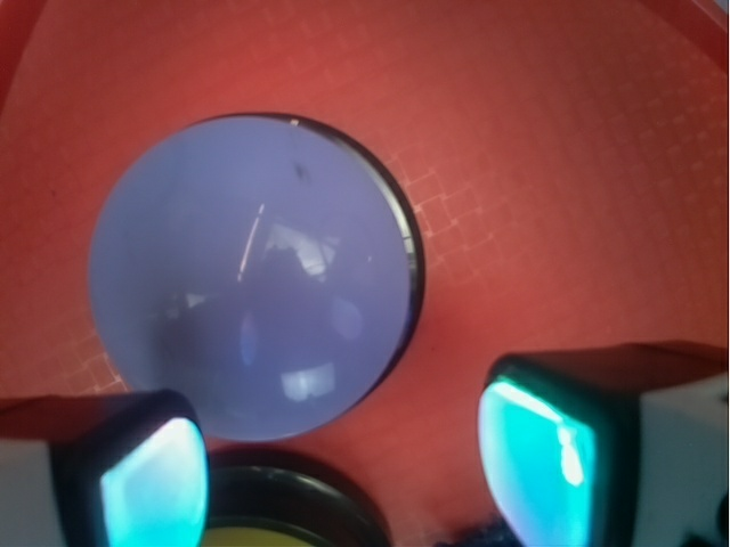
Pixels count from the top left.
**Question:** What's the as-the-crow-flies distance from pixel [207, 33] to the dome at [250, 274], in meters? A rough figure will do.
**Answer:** About 0.08 m.

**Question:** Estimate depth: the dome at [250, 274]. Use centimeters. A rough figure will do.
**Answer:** Maybe 7 cm.

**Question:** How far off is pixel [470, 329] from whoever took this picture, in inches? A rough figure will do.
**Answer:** About 4 in.

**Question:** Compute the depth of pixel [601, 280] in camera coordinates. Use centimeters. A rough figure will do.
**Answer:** It's 11 cm away.

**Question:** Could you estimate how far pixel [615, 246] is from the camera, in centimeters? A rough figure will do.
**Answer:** About 11 cm.

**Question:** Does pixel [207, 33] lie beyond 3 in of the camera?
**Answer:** Yes

